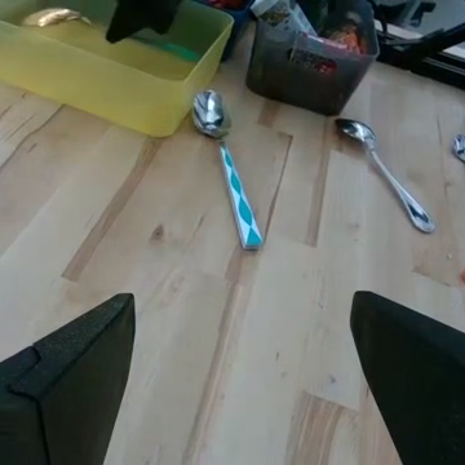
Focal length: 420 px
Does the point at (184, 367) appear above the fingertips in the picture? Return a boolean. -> False
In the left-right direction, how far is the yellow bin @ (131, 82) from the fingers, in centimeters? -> left: 8.0
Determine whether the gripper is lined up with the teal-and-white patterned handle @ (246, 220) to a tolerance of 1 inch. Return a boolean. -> False
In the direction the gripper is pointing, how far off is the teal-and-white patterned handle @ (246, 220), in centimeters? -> 23.6
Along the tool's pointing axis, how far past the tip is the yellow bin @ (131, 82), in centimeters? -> 30.1
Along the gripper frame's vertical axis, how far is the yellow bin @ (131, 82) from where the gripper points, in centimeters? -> up: 5.8
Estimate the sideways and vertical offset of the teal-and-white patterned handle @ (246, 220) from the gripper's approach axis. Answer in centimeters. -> right: 2.1, down: 5.1
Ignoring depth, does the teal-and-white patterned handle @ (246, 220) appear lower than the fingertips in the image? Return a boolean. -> False
